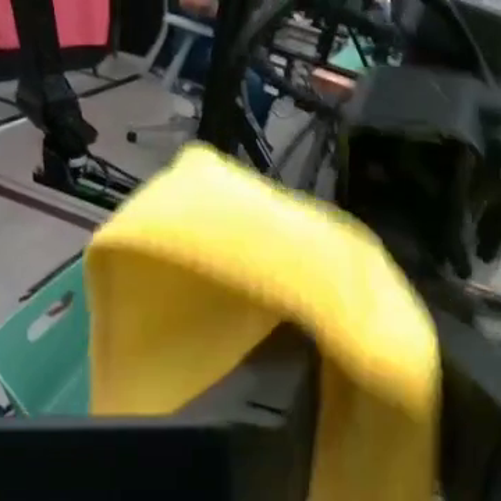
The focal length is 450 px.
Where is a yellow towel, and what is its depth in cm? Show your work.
Position in the image: (224, 256)
Edges: (87, 254), (437, 393)
Size in pixels = √((437 - 87)² + (393 - 254)²) = 377 px
Real size ≈ 7.7 cm
Distance from the camera = focal length × real size / size in pixels = 450 × 7.7 / 377 = 9.2 cm
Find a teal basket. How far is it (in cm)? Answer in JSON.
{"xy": [39, 363], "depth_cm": 41.2}
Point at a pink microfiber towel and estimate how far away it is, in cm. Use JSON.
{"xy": [75, 27], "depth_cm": 310.8}
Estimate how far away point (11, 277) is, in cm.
162.7
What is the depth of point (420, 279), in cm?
18.1
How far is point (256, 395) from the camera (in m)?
0.063
